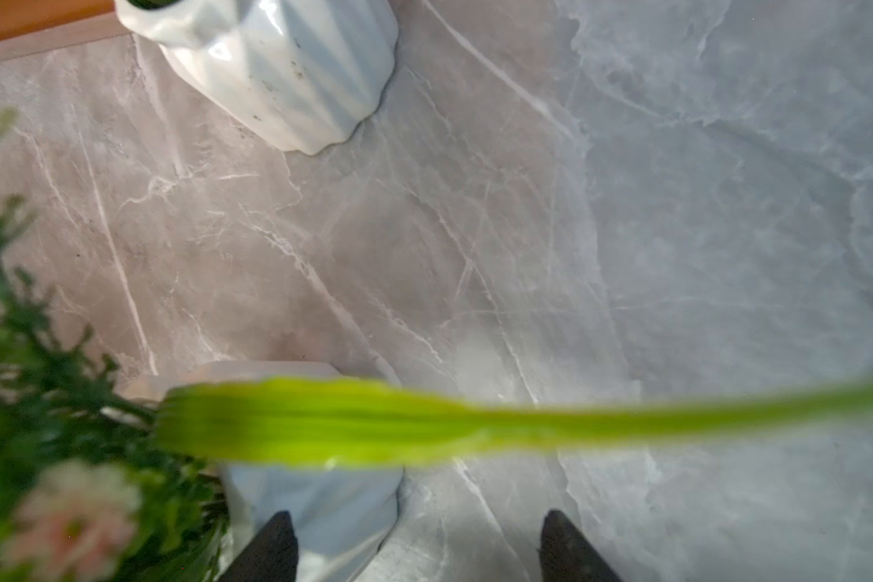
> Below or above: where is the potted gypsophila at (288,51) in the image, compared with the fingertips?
above
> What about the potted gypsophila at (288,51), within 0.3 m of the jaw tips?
yes
